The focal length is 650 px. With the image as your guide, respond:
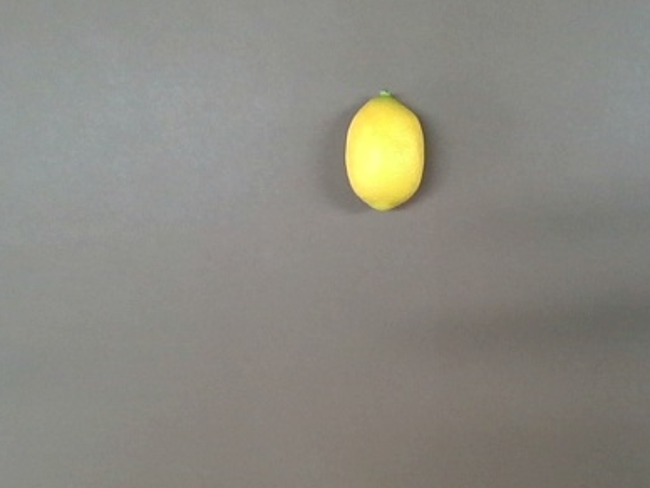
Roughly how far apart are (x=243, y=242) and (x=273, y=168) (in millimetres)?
69

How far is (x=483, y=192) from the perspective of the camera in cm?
55.7

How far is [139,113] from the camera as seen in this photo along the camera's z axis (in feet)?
1.864

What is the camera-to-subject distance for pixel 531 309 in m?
0.565

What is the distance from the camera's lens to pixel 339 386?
58.3 cm

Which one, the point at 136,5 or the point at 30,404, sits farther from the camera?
the point at 30,404

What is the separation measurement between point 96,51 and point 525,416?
49.1 cm

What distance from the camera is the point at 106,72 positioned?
1.859 ft

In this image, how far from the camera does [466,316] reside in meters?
0.569

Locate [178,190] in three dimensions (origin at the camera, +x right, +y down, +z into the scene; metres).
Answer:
(-0.127, -0.046, 0.573)

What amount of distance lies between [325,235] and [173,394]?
20.4cm

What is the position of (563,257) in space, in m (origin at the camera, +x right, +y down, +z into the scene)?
(0.208, 0.012, 0.559)

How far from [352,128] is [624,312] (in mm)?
288

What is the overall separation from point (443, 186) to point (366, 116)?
3.80 inches

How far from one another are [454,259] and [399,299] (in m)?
0.060

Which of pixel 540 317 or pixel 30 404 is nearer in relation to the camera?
pixel 540 317

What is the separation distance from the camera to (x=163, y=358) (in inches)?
23.26

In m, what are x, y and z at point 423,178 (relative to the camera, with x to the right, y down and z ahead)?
(0.084, -0.055, 0.559)

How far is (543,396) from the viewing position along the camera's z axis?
572mm

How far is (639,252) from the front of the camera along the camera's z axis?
554 mm
